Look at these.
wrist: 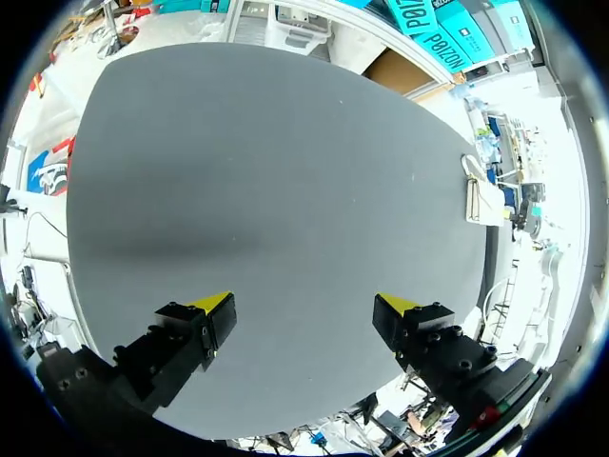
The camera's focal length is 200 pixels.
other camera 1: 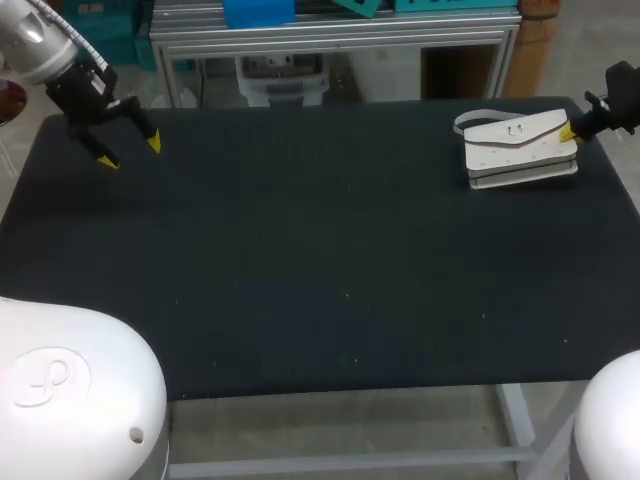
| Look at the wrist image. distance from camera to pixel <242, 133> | 8.7 in |
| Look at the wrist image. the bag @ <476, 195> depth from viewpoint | 19.2 in |
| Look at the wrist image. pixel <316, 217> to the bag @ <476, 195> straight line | 24.1 in |
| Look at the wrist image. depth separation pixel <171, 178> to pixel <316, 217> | 2.9 in |
